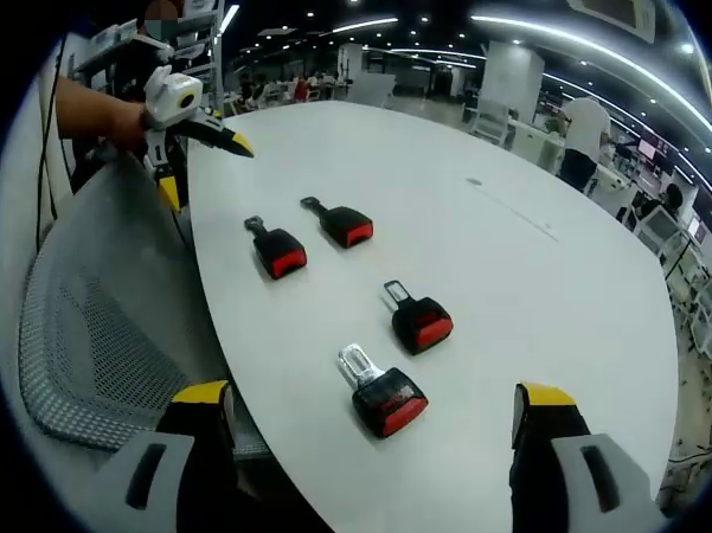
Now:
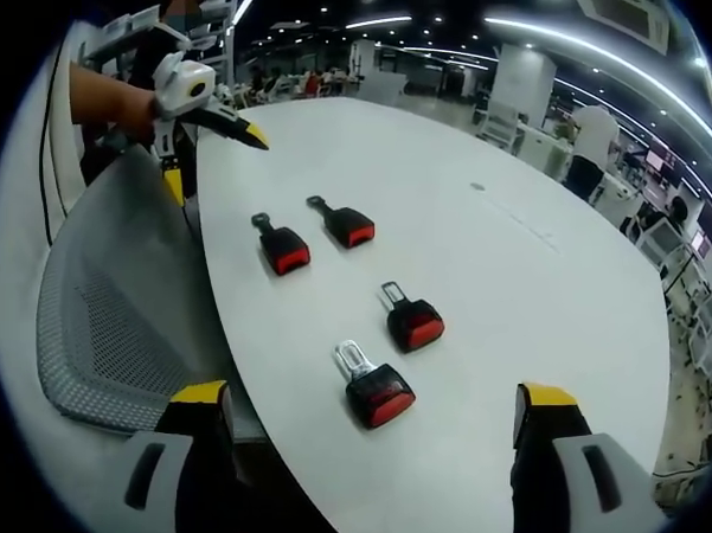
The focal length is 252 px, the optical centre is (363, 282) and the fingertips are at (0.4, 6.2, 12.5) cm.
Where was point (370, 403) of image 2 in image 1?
[379, 411]
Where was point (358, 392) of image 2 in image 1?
[366, 400]
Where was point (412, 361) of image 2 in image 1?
[422, 363]
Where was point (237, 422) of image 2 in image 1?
[237, 433]
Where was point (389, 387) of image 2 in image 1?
[399, 393]
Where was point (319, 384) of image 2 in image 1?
[323, 393]
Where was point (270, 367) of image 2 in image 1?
[270, 377]
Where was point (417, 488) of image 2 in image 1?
[430, 496]
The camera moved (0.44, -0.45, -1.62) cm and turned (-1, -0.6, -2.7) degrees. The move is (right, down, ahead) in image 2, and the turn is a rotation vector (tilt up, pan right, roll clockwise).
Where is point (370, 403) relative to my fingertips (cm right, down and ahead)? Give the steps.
In image 1: (379, 411)
Lens distortion: small
Without the rotation = (379, 411) rotated by (1, 0.6, 2.7) degrees = (376, 406)
Disparity in x = 376 − 370 = 6 px, too small to triangulate
Estimated depth ≈ 20.2 cm
Right of the camera ≈ 0.5 cm
Down from the camera ≈ 10.6 cm
Offset = (right, down, depth) − fingertips = (0.5, 10.6, 20.2) − (0.4, 6.2, 12.5) = (0.1, 4.4, 7.7) cm
Between the fingers? no
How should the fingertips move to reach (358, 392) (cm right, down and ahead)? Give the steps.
In image 1: (366, 400)
Lens distortion: small
Without the rotation = (366, 400) rotated by (1, 0.6, 2.7) degrees = (363, 395)
Disparity in x = 363 − 358 = 5 px, too small to triangulate
Estimated depth ≈ 21.0 cm
Right of the camera ≈ -0.5 cm
Down from the camera ≈ 9.8 cm
Offset = (right, down, depth) − fingertips = (-0.5, 9.8, 21.0) − (0.4, 6.2, 12.5) = (-0.9, 3.6, 8.5) cm
Between the fingers? no
